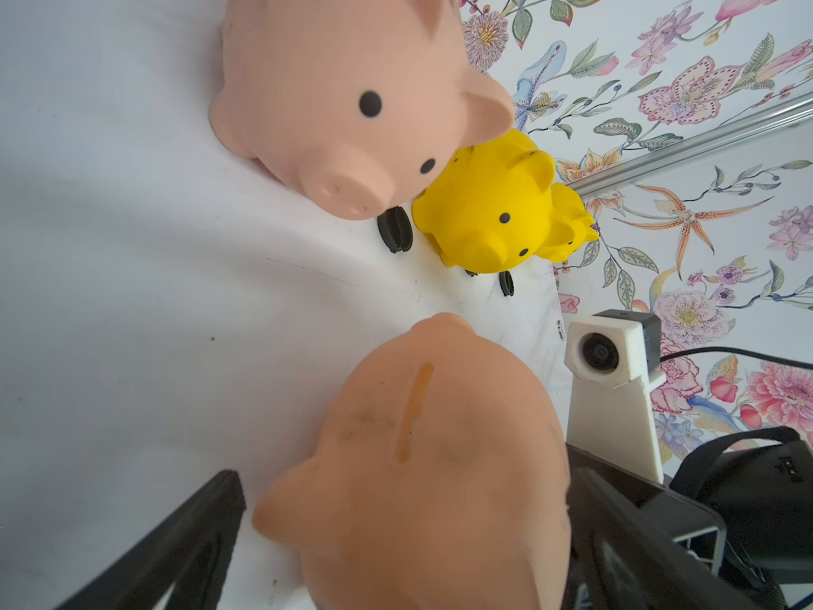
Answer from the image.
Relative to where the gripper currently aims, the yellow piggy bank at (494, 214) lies 2.4 inches right and 1.1 inches up.
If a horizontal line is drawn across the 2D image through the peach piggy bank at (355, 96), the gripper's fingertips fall below it.
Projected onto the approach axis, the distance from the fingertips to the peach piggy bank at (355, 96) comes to 2.4 inches.
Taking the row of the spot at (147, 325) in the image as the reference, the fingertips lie below it.
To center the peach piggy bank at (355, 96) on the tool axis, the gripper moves 0.6 inches left and 3.6 inches up.
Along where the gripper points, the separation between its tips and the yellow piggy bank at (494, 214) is 6.9 inches.
